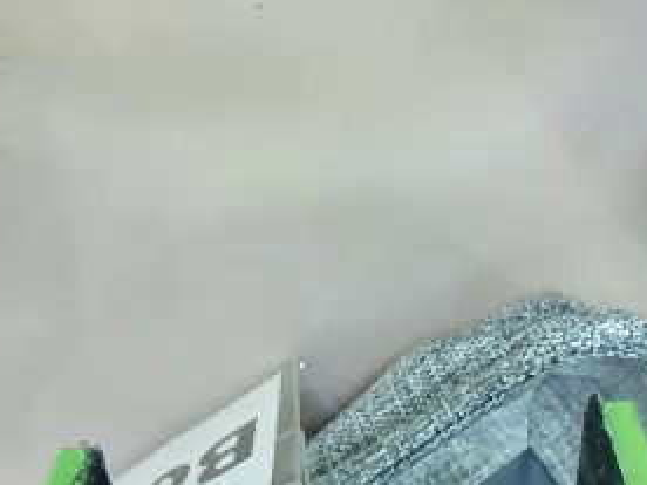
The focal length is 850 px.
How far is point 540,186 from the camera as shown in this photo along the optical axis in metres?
0.242

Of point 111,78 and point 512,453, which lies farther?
point 111,78

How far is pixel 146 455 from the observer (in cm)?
25.3

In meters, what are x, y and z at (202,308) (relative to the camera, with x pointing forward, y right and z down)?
(0.253, -0.036, 0.020)

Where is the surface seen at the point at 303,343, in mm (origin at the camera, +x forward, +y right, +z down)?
(249, -5, 30)

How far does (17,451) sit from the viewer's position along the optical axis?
0.848 feet

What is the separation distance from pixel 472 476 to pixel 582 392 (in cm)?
3.9

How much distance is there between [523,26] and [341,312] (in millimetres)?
101

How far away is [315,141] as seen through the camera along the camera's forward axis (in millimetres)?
252

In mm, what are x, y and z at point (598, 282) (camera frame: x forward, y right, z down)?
(238, 80, 12)

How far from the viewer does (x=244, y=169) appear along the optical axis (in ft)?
0.834

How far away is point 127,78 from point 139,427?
11.0 cm

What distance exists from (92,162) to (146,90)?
0.094 ft

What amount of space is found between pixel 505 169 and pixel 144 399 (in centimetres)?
12.8

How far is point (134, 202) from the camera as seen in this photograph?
25.8 centimetres

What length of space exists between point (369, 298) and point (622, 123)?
91mm

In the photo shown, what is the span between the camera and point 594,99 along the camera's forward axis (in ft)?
0.793

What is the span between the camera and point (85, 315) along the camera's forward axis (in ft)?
0.846

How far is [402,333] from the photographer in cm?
24.5
